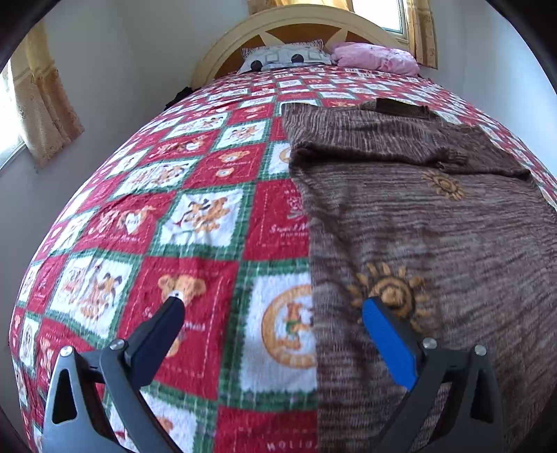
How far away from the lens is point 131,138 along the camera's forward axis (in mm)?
512

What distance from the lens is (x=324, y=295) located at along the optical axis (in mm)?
115

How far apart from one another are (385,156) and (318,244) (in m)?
0.144

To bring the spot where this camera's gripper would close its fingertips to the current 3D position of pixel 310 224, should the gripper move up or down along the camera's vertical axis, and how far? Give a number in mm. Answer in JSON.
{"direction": "up", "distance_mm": 44}

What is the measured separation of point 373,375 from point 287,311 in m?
0.062

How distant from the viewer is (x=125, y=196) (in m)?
0.242

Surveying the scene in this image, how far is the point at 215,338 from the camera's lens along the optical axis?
11.4cm

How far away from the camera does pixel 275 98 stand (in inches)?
16.57

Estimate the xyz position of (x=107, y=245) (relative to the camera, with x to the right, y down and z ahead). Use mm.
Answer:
(-181, 9, 184)

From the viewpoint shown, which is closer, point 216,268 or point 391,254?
point 391,254

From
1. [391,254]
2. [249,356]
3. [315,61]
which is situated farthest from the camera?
[315,61]

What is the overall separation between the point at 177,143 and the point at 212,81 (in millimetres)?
1516

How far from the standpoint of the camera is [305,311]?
0.387 feet

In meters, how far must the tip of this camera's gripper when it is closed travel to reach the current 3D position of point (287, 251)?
0.033

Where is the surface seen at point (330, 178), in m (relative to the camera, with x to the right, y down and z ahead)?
(0.055, -0.056, 0.191)

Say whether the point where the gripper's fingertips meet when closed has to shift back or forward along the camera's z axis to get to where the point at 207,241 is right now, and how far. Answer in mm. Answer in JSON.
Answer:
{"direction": "forward", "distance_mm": 36}

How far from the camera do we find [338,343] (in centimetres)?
9.6

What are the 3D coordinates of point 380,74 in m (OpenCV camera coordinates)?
(0.540, -0.809, 0.722)

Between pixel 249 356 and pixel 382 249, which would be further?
pixel 382 249

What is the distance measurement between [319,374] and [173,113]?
0.792 metres

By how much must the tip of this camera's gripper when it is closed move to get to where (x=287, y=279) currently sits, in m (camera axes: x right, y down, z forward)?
(0.010, -0.008, 0.004)

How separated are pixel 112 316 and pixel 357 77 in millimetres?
992

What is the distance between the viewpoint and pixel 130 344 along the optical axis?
0.061 m

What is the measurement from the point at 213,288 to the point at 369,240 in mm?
112

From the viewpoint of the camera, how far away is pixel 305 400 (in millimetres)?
84

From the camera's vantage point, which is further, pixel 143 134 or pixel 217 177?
pixel 143 134

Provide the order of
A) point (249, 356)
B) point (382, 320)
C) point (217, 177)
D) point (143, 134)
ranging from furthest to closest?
point (143, 134) > point (217, 177) > point (249, 356) > point (382, 320)
